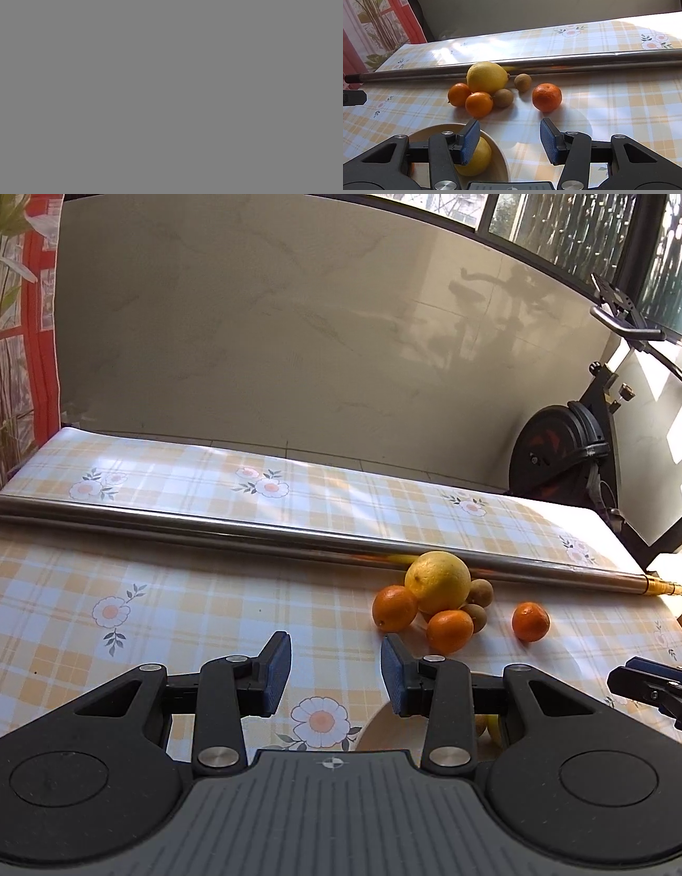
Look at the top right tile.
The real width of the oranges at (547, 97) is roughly 4.0 centimetres.
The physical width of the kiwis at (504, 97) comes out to 2.9 centimetres.
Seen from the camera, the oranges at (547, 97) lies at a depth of 26.8 centimetres.
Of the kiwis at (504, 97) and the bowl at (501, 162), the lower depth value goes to the bowl.
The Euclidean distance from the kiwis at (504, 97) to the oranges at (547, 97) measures 6.7 centimetres.
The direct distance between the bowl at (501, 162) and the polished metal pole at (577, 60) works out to 18.7 centimetres.
